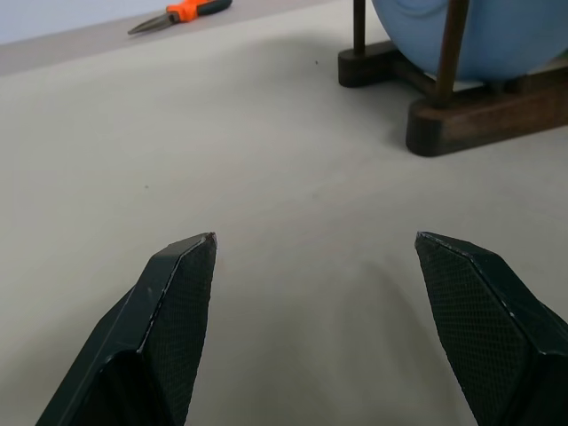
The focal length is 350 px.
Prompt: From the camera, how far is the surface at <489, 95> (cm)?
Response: The camera is 16.8cm from the surface at <489, 95>.

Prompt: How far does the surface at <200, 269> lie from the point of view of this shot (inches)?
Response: That's 3.5in.

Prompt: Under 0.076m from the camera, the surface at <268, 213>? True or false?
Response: false

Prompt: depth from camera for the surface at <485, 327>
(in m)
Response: Roughly 0.068m from the viewpoint.

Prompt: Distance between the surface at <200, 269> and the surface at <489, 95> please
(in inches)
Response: Straight line: 6.3in.

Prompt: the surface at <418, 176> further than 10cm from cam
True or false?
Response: true

